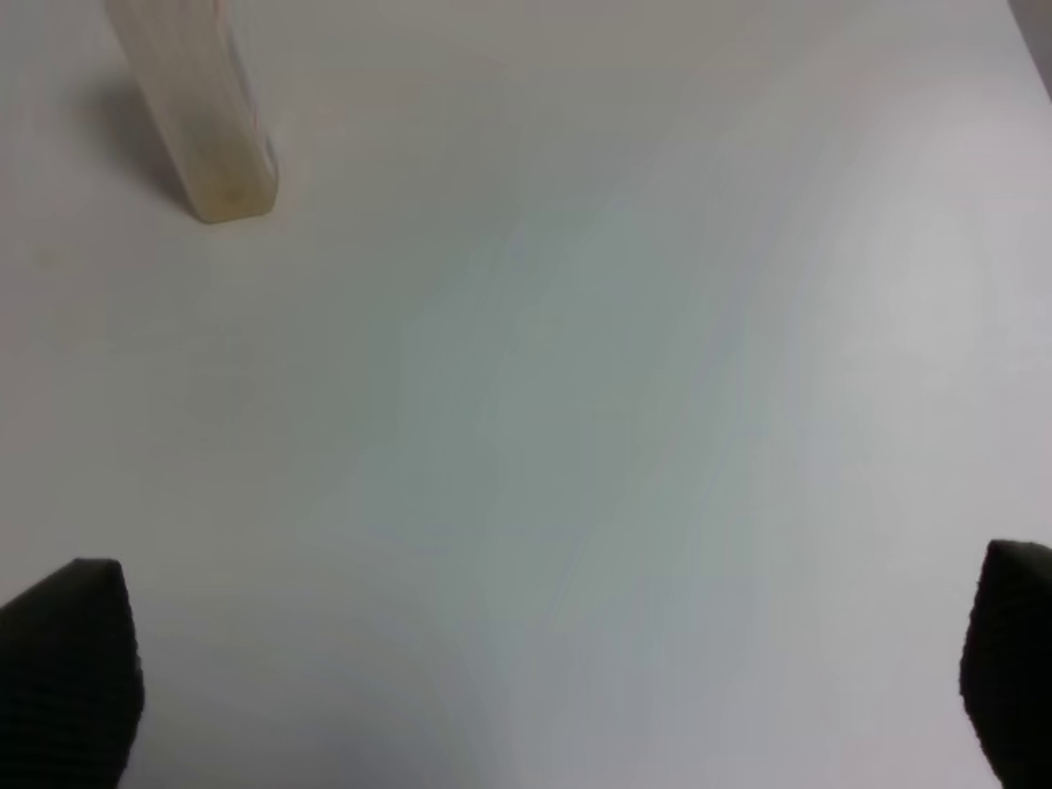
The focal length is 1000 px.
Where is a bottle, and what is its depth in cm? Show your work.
Position in the image: (176, 41)
Edges: (153, 117), (247, 87)
Size in the image = sqrt((247 - 153)**2 + (117 - 87)**2) = 99 px
Physical size ~ 4.0 cm
Distance from the camera = focal length * physical size / size in the image = 1000 * 4.0 / 99 = 40.4 cm
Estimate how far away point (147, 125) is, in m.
0.513
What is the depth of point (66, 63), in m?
0.538
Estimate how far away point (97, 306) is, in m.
0.445
